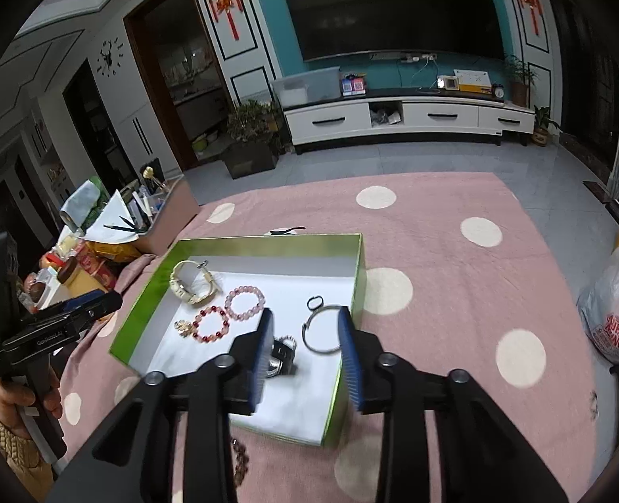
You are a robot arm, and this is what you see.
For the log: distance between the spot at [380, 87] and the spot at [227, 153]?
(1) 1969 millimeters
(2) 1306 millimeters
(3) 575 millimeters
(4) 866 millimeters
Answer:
2
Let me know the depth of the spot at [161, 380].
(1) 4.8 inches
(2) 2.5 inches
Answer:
2
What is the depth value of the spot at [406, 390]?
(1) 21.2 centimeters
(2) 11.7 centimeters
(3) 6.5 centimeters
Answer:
3
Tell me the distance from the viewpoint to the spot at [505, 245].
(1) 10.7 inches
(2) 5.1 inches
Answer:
1
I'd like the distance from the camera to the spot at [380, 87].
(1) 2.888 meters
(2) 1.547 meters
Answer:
2
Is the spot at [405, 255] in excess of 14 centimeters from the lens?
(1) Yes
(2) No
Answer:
1
